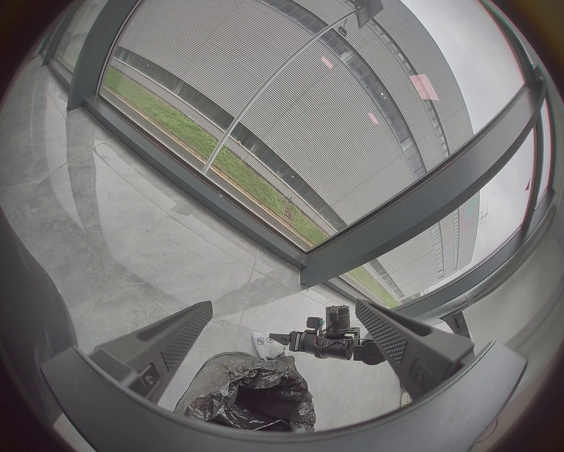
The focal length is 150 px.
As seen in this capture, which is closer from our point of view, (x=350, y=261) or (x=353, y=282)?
(x=350, y=261)

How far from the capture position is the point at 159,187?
412 mm

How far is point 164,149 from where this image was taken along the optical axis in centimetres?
43.4

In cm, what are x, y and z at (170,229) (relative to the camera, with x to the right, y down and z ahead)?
(-32.6, 0.7, 38.5)

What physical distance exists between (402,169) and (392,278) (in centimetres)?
79.9

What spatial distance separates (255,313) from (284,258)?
0.28 meters

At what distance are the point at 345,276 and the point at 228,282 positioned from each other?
2.466ft

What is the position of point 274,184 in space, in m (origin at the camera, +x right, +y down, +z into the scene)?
(-0.027, -0.164, 0.570)

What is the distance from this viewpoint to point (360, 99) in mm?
387

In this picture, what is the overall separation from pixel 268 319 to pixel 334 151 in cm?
63.1

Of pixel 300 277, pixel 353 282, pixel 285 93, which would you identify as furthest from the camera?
pixel 353 282

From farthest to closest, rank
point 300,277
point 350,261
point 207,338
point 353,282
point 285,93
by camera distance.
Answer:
point 353,282
point 300,277
point 350,261
point 285,93
point 207,338

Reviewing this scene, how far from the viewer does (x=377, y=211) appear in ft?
1.83

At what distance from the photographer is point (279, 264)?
0.63 meters

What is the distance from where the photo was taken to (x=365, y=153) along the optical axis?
1.632ft

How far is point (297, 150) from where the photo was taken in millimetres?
510

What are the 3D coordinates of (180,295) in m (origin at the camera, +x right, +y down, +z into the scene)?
(-0.257, 0.174, 0.321)

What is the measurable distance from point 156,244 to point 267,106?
21.40 inches

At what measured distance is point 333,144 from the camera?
490 mm

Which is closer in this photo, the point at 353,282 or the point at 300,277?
the point at 300,277

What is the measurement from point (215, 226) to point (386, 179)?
2.292 ft

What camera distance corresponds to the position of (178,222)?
1.360 feet

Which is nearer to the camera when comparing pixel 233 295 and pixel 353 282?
pixel 233 295
